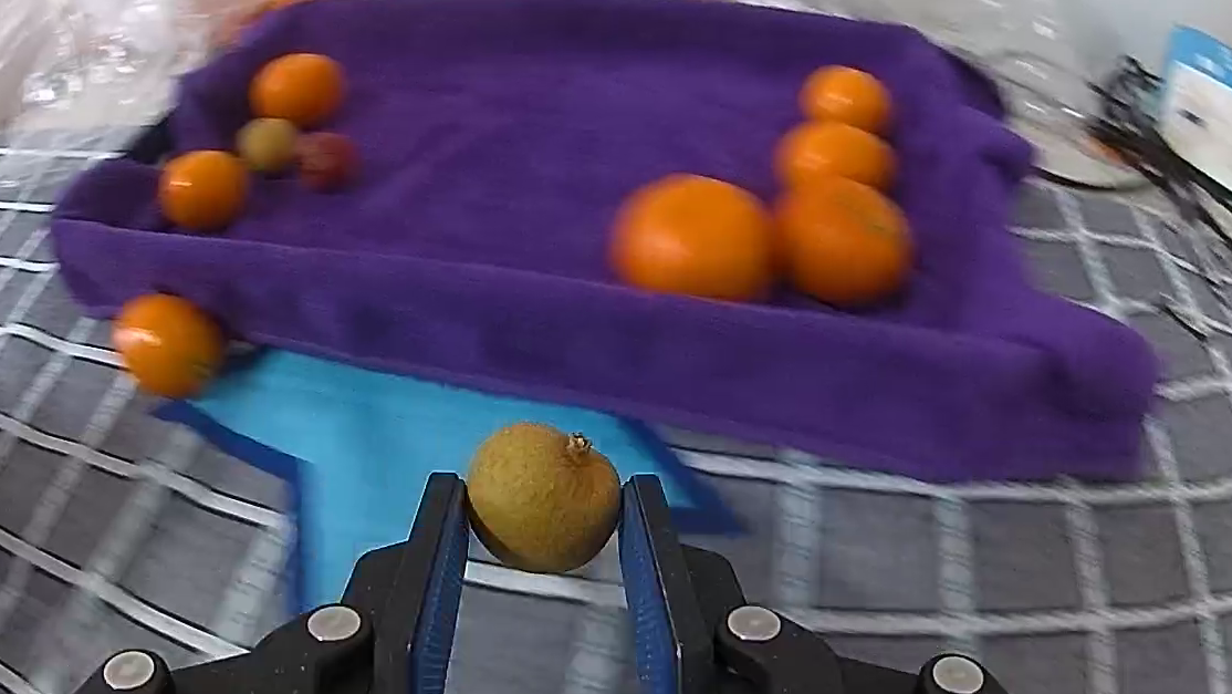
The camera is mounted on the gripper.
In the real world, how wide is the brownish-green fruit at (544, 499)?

roughly 2.5 cm

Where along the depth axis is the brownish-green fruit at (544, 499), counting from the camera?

roughly 10.5 cm

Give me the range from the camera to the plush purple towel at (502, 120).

roughly 28.1 cm

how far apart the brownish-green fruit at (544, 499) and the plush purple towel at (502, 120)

roughly 21.0 cm

